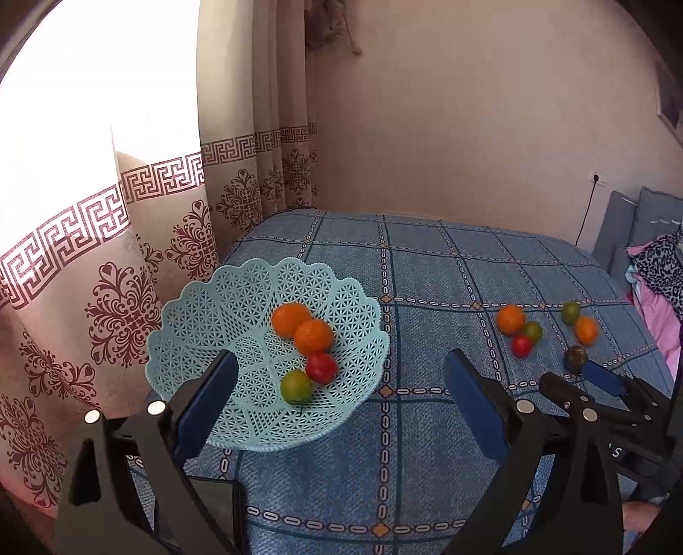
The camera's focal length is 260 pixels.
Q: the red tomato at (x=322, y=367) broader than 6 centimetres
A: no
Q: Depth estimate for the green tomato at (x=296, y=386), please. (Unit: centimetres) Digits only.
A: 20
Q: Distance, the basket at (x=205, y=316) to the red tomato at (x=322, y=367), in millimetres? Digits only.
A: 142
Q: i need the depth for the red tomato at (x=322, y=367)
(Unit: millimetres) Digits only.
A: 215
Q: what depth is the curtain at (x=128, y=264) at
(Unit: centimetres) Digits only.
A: 21
